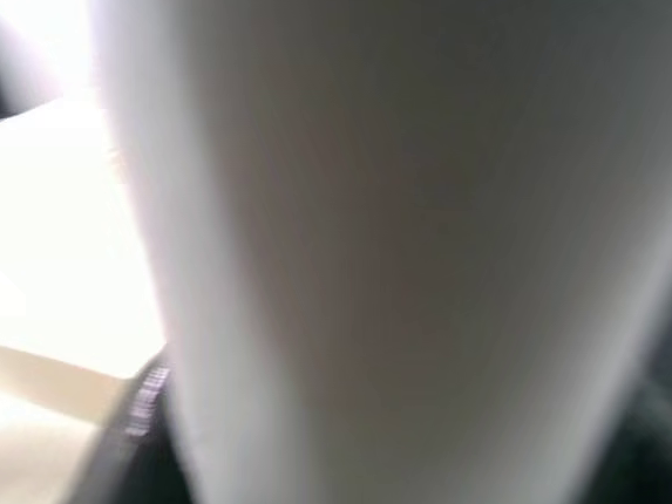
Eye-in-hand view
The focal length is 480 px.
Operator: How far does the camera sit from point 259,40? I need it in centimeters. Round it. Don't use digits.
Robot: Five centimetres.
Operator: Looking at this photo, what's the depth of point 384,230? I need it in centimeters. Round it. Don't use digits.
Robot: Five centimetres.
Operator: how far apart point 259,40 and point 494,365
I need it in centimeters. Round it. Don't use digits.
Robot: Five centimetres.
